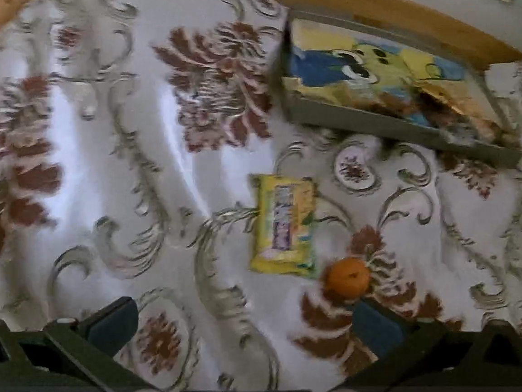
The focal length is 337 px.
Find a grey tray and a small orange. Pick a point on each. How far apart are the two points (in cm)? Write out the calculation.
Grey tray: pixel (371, 122), depth ≈ 35.5 cm
Small orange: pixel (347, 277), depth ≈ 28.2 cm
Difference across the image ≈ 17.0 cm
Depth difference = 35.5 - 28.2 = 7.3 cm
Total distance = sqrt(difference across the image^2 + depth difference^2) = sqrt(17.0^2 + 7.3^2) = 18.5 cm
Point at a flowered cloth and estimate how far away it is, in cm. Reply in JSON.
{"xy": [84, 185], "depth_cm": 25.8}
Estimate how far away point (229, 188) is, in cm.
31.7
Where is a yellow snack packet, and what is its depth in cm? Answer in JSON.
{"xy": [284, 229], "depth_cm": 30.8}
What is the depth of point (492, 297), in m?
0.284
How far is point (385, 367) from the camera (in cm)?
7.0
